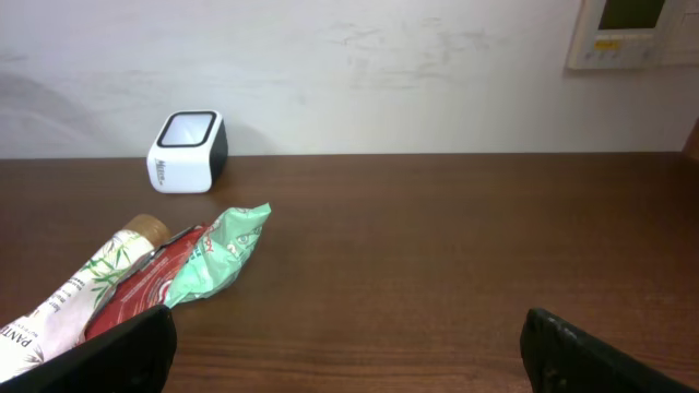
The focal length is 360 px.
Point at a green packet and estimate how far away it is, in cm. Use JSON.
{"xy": [224, 246], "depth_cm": 33.5}
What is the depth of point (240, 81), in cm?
57.9
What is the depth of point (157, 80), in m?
0.580
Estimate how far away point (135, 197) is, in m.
0.515
